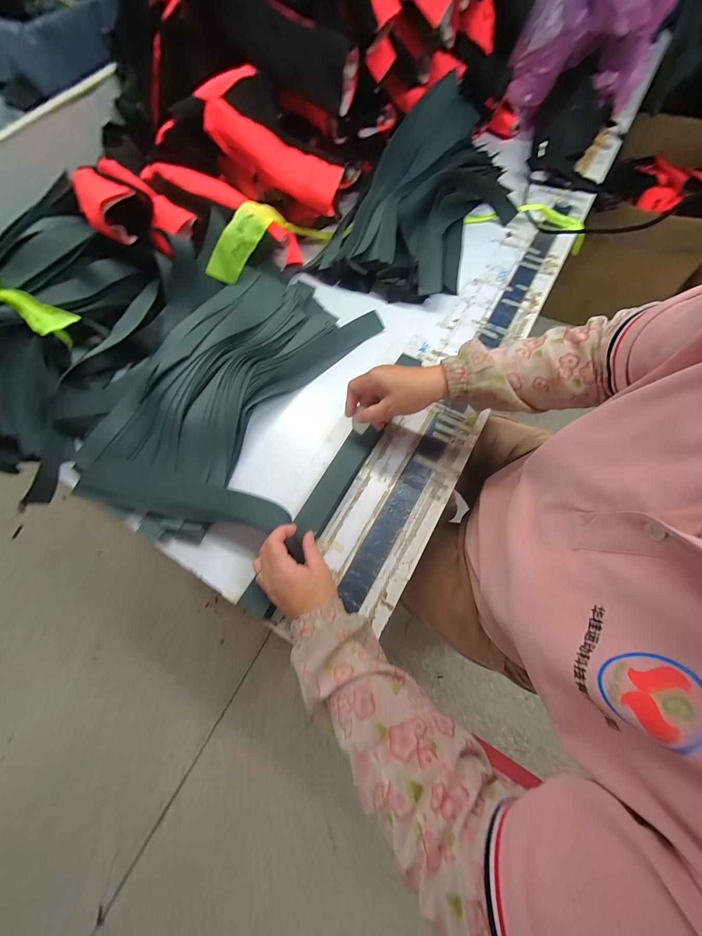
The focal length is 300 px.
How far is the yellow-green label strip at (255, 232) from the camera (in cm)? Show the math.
Opposite edges: (205, 272), (331, 234)
Physical size ≈ 24.8 cm
Size in the image = sqrt((331 - 205)^2 + (272 - 234)^2) = 132 px
Depth = focal length * physical size / size in the image = 300 * 24.8 / 132 = 56.4 cm
